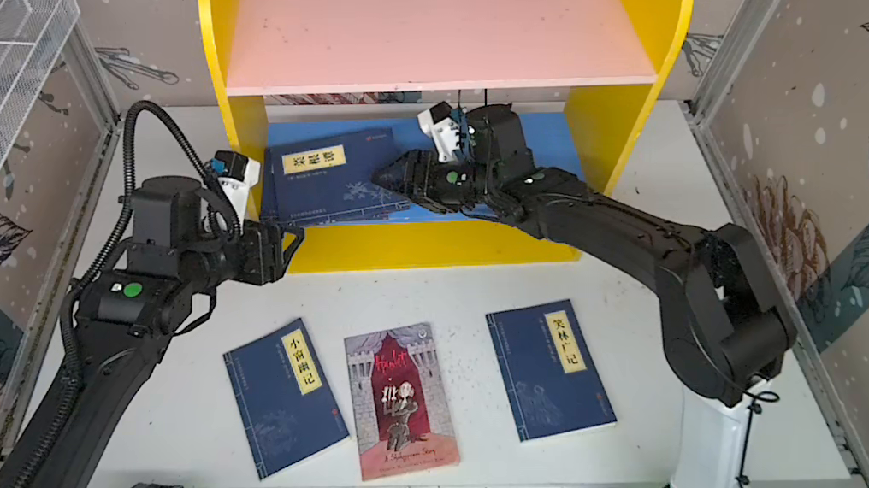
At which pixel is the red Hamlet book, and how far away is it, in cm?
(403, 423), 83.9 cm
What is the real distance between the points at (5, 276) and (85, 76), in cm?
40.3
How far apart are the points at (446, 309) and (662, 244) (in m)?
0.45
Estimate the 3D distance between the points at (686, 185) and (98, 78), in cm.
110.9
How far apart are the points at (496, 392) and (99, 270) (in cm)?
56.5
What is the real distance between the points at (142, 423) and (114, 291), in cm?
40.5
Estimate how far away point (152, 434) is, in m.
0.84
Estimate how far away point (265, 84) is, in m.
0.69
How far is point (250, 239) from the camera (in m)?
0.68
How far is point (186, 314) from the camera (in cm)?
58.5
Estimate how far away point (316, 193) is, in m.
0.90
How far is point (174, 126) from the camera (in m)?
0.66
